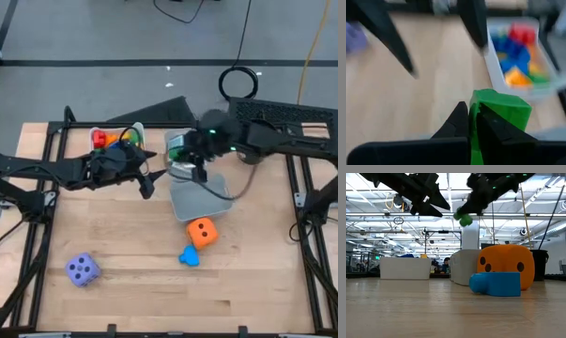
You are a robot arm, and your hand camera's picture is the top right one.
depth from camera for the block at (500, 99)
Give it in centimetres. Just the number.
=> 9.5
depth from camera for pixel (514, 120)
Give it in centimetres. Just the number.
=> 8.9
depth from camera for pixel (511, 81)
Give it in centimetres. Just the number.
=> 31.3
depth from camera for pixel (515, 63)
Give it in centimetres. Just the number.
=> 34.5
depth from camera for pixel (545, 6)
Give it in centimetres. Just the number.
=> 49.4
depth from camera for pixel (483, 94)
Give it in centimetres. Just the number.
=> 10.5
